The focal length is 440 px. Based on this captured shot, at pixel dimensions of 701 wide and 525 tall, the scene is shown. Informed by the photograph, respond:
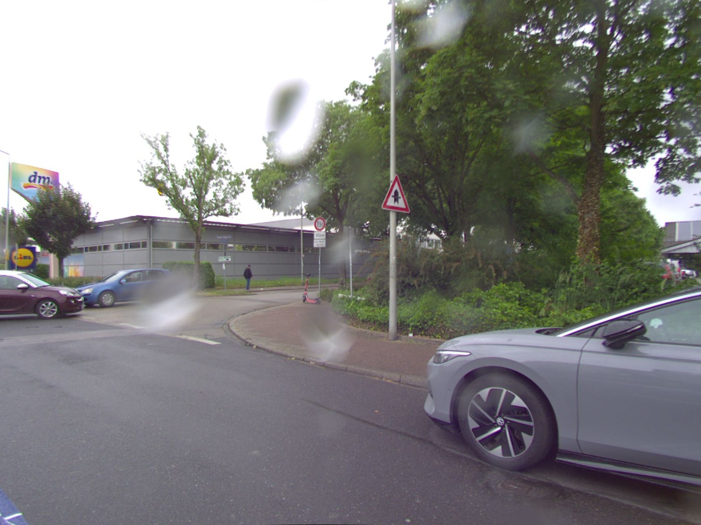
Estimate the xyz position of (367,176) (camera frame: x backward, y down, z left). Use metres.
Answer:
(-13.94, -2.65, -0.54)

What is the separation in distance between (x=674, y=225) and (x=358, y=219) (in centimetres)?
7242

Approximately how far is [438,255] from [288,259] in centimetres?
3198

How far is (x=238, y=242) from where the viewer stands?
3698cm

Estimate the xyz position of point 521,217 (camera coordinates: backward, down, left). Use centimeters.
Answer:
(-2016, -197, -766)

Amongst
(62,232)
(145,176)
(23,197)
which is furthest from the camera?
(23,197)

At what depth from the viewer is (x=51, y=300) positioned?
12.7 m

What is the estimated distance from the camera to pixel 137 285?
17228mm

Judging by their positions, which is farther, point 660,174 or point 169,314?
point 169,314

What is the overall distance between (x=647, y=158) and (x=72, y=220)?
28.3 meters

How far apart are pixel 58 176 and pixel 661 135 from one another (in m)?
34.2

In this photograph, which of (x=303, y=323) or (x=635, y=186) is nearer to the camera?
(x=303, y=323)

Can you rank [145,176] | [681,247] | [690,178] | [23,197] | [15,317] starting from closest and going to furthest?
1. [690,178]
2. [15,317]
3. [145,176]
4. [23,197]
5. [681,247]

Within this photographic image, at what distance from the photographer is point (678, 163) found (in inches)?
440

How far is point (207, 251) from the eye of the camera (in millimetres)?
34418

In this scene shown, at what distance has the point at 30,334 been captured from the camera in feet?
32.6

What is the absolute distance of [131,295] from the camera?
1699 cm

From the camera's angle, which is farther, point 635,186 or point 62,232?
point 62,232

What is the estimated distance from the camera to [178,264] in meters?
27.3

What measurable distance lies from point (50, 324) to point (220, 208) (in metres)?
14.2

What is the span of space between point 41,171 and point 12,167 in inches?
66.0

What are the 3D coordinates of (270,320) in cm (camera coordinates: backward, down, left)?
(-1281, 168, 238)

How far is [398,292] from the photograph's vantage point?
11.3m
